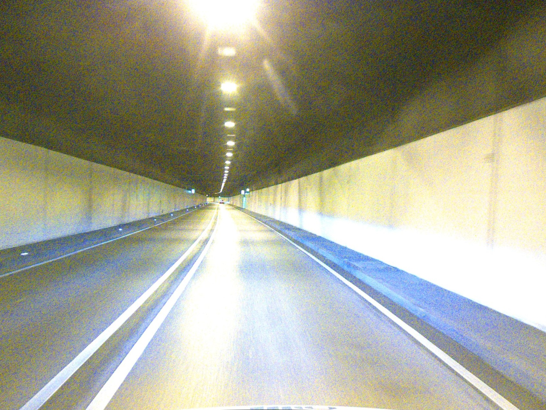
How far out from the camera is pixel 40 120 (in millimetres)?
16198

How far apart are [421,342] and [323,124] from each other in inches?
707

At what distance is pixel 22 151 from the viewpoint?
14.9 meters

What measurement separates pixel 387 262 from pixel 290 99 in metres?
8.33

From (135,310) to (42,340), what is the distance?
1793 millimetres

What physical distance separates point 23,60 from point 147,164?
76.4 ft

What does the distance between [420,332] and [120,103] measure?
16826 mm

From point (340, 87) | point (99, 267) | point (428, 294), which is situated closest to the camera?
point (428, 294)

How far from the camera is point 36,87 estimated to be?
1581 cm

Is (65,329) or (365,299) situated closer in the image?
(65,329)

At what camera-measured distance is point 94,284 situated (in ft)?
32.5

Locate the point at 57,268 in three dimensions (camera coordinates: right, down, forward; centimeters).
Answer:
(-481, 135, 1222)

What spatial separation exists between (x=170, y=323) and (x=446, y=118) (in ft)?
19.4

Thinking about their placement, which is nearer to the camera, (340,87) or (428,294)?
(428,294)

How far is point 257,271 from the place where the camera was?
486 inches

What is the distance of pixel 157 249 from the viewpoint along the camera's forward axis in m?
17.0

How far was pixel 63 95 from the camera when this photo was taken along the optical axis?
1815 centimetres

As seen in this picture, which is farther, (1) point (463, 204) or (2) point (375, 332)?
(1) point (463, 204)

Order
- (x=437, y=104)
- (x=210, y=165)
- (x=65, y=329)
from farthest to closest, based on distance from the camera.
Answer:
(x=210, y=165)
(x=437, y=104)
(x=65, y=329)

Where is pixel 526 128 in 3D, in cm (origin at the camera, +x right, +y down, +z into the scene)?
(320, -91, 701)

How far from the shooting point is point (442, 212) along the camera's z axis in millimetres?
9781

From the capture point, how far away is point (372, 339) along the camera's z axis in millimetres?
6367

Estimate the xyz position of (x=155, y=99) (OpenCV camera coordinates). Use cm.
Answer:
(-425, -363, 1978)
